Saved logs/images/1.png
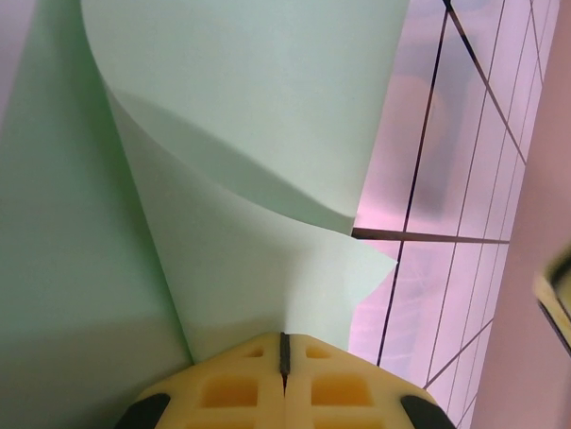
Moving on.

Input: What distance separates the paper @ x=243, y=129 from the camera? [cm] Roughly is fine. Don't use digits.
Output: eight centimetres
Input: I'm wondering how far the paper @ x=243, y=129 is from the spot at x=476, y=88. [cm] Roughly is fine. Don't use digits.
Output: nineteen centimetres
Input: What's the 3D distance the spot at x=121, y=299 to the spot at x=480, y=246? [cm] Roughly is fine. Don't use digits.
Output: thirty-two centimetres
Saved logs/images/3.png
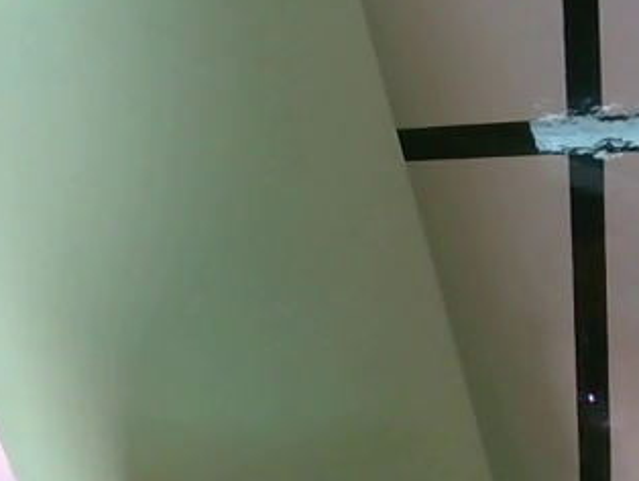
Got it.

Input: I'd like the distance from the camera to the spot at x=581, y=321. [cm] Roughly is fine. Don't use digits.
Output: nine centimetres
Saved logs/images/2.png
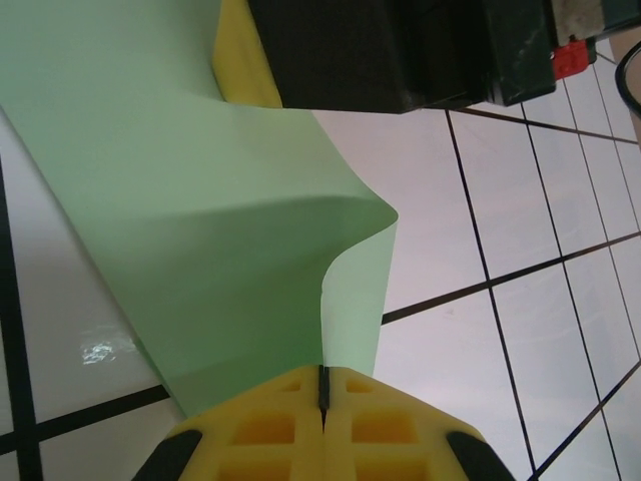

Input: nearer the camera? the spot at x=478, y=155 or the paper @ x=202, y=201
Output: the paper @ x=202, y=201
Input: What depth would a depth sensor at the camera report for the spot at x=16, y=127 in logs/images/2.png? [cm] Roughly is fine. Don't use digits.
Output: ten centimetres
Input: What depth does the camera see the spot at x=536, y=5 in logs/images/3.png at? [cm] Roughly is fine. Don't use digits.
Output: nine centimetres
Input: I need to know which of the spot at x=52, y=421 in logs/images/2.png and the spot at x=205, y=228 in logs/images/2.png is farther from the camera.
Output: the spot at x=205, y=228 in logs/images/2.png
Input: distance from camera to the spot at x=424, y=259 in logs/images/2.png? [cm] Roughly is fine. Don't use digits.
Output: eighteen centimetres
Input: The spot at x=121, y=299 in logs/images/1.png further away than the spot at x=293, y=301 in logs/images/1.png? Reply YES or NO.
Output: NO
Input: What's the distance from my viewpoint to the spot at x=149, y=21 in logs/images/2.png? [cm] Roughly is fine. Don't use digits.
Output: twelve centimetres
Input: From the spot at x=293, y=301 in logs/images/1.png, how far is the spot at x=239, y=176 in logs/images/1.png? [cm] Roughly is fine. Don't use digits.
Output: four centimetres
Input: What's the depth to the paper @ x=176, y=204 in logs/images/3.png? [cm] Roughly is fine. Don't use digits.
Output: ten centimetres
